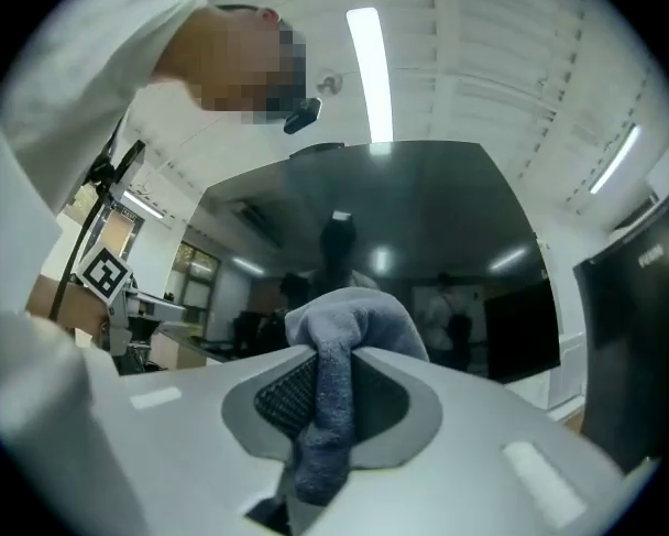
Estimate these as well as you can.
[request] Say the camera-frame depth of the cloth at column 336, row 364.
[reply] around 0.086 metres
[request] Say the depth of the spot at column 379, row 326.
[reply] around 0.103 metres
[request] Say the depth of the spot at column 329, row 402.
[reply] around 0.082 metres
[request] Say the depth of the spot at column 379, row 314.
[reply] around 0.103 metres
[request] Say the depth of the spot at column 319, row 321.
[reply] around 0.098 metres
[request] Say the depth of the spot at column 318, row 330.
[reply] around 0.095 metres
